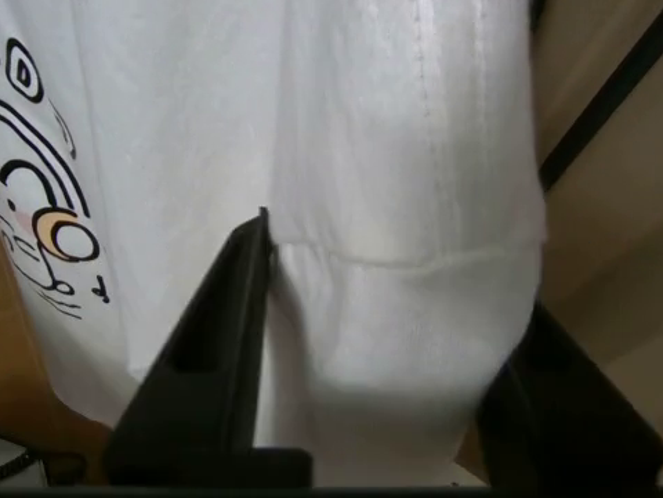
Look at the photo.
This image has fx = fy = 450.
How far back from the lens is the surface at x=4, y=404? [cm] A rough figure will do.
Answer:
94cm, roughly.
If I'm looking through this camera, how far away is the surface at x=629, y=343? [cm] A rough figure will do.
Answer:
Somewhere near 67cm.
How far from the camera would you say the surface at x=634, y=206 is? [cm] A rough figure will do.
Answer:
Looks like 60cm.
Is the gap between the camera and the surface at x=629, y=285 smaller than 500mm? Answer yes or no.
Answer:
no
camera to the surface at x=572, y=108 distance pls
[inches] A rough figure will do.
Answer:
Roughly 25in.
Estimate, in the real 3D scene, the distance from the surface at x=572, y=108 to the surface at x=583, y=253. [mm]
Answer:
221mm or so.
